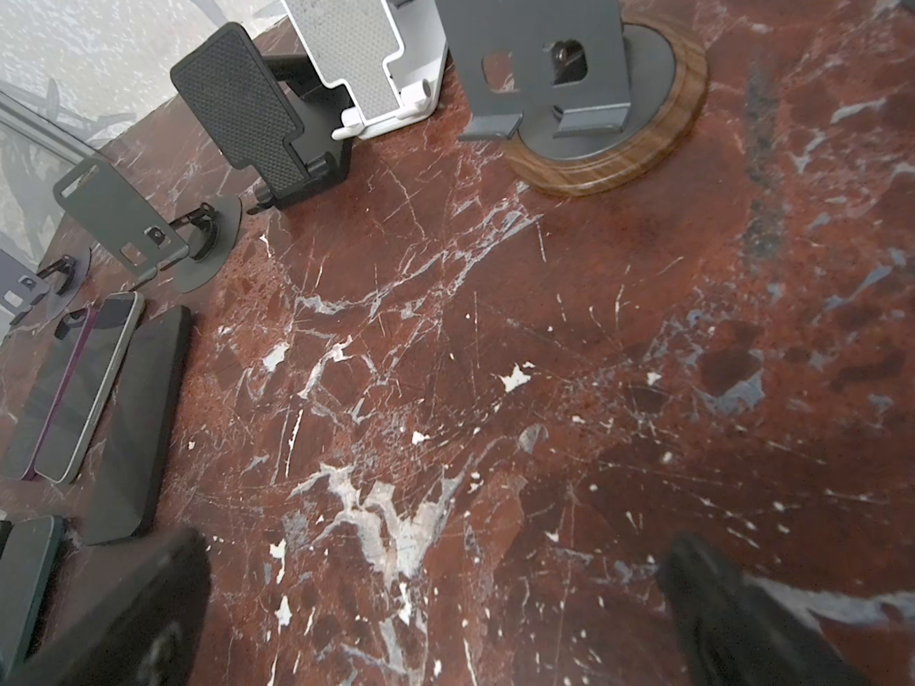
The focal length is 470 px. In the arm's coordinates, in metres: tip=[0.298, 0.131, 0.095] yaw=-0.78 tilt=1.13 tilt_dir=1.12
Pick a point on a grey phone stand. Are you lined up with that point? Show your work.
Grey phone stand: pixel (104, 203)
Going straight down, the gripper lands at: (572, 567)
Error right in the picture: about -0.264 m
Error up in the picture: about 0.209 m
Picture right, in the arm's axes = (cos(yaw), sin(yaw)) = (cos(-0.78), sin(-0.78)) = (0.711, -0.703)
Picture up, in the arm's axes = (-sin(yaw), cos(yaw)) = (0.703, 0.711)
Move = error right * picture right + error up * picture up = -0.264 * (0.711, -0.703) + 0.209 * (0.703, 0.711) = (-0.041, 0.334) m
Goal = tip + move = (0.298, 0.131) + (-0.041, 0.334) = (0.257, 0.465) m
Length of the move = sqrt((-0.041)^2 + 0.334^2) = 0.337 m
Lined up (within 0.02 m)? 0.337 >= 0.02, so no
